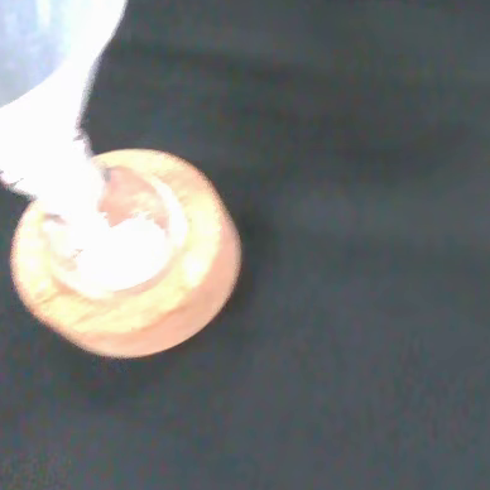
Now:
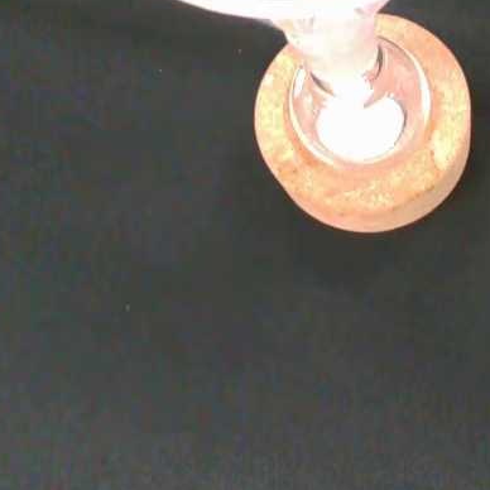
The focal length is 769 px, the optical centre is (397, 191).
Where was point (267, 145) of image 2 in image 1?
[19, 279]
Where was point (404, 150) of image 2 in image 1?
[159, 274]
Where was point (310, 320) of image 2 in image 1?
[70, 449]
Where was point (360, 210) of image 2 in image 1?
[110, 333]
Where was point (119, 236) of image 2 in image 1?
out of view
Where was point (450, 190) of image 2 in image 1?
[217, 307]
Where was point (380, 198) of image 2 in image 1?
[130, 320]
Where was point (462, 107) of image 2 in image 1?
[214, 231]
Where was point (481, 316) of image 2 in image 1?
[241, 429]
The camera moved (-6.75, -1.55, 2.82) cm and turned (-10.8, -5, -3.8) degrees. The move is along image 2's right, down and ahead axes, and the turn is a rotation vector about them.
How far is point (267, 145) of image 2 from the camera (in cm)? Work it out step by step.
Match in image 1: (19, 279)
Lens distortion: too large to triangulate
Depth by eye ~ 27.7 cm
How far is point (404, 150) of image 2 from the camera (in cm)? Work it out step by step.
Match in image 1: (159, 274)
Lens distortion: small
Without the rotation = (159, 274) rotated by (10.8, 5, 3.8) degrees = (231, 115)
Parallax in x = 231 - 404 = -173 px
Pixels from centre = 231 - 397 = -166 px
Depth = (focal length * move right - pixels from centre * move ahead) / parallax = (769 * (-6.75) - (-166) * 2.82) / (-173) = (-5190.75 - (-468.12)) / (-173) = -4722.63 / (-173) = 27.3 cm
